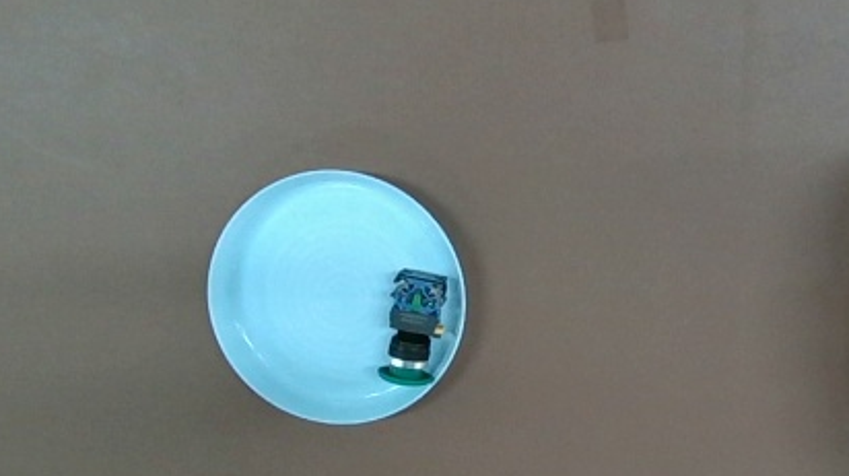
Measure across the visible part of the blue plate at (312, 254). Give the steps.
Actual size ~ 18.2 cm
Opposite edges: (336, 172), (336, 423)
Apparent size = 423 - 172 = 251 px
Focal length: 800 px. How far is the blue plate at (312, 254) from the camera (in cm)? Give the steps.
Depth = focal length * actual size / apparent size = 800 * 18.2 / 251 = 58.0 cm
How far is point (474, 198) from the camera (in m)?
0.57
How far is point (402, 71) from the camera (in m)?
0.56
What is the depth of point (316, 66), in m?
0.56
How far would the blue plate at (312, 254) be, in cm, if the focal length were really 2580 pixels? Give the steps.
Depth = focal length * actual size / apparent size = 2580 * 18.2 / 251 = 187.1 cm
